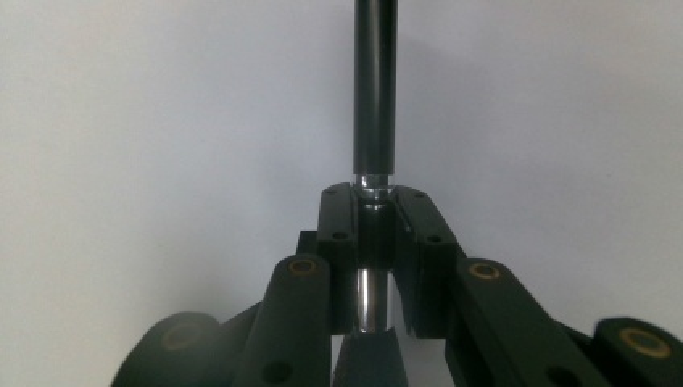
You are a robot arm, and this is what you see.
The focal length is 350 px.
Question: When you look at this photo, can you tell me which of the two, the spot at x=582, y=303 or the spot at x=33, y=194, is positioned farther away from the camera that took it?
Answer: The spot at x=33, y=194.

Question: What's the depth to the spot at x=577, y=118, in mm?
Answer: 125 millimetres.

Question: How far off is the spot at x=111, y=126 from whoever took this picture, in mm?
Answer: 170 millimetres.

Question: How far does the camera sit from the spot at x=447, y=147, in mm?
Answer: 135 millimetres.

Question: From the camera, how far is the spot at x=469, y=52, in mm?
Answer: 135 millimetres.

